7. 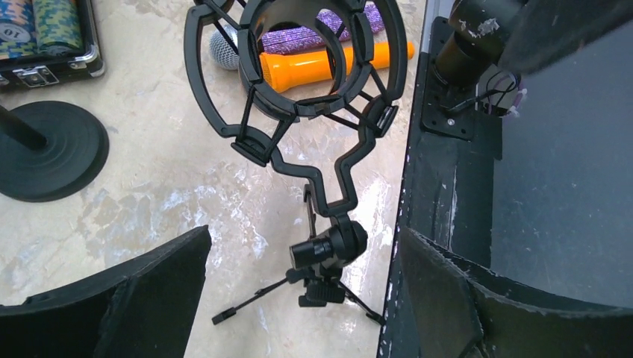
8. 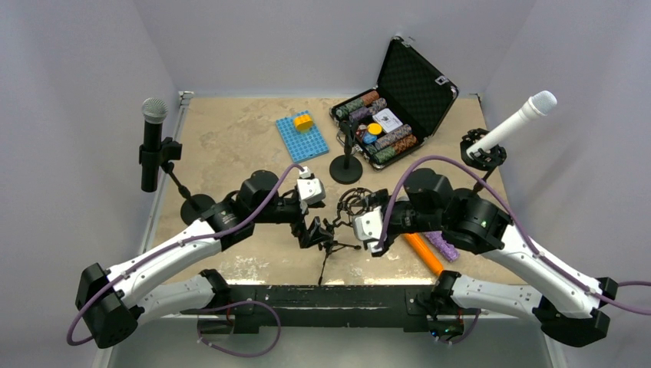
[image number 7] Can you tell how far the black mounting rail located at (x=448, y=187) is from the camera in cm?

Maybe 38.6 centimeters.

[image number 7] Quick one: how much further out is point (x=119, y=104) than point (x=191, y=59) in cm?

Just about 24.0 centimeters.

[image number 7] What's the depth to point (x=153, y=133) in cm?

It's 35.7 centimeters away.

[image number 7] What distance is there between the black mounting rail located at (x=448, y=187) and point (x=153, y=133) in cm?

Approximately 34.7 centimeters.

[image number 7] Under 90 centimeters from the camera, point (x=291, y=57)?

Yes.

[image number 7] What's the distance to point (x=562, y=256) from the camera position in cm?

Close to 37.6 centimeters.

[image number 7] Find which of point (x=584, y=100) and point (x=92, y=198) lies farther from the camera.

The farther one is point (x=584, y=100).

